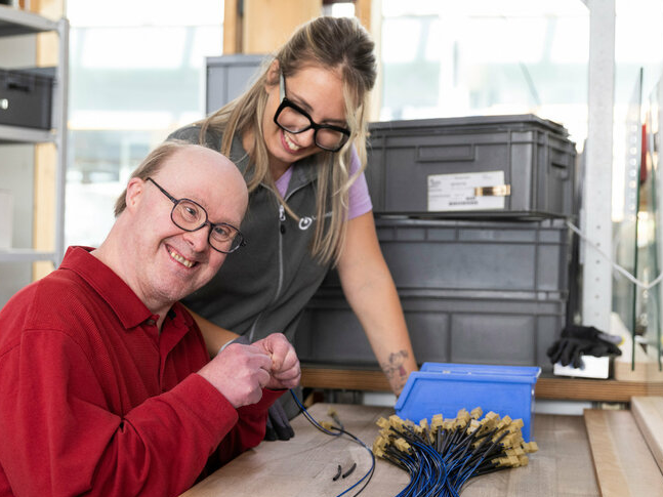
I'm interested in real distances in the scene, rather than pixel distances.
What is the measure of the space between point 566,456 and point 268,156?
0.78 m

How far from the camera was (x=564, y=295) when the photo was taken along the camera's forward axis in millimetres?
2021

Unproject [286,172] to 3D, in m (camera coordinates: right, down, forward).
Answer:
(-0.09, -0.16, 1.69)

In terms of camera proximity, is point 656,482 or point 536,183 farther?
point 536,183

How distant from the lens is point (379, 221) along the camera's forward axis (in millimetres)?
2109

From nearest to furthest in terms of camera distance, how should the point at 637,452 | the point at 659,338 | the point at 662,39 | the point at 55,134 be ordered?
the point at 637,452 < the point at 659,338 < the point at 55,134 < the point at 662,39

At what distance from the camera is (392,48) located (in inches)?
184

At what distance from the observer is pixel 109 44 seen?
17.2ft

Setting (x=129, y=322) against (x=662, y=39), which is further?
(x=662, y=39)

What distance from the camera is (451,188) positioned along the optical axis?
203 cm

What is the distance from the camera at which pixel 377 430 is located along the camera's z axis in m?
1.53

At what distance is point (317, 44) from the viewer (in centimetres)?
150

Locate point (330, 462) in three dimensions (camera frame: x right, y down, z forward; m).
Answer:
(0.00, 0.34, 1.29)

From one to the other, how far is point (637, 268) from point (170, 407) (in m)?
1.32

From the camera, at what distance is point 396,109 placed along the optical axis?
4.65m

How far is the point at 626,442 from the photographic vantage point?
4.81ft

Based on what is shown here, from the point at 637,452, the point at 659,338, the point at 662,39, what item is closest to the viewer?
the point at 637,452

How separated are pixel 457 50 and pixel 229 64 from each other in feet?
7.72

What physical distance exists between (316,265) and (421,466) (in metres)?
0.68

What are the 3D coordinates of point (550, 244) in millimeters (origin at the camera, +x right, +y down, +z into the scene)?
(538, -10, 2002)

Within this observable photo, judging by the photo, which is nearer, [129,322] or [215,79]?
[129,322]

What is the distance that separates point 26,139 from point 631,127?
7.37ft

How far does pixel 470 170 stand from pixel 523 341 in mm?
440
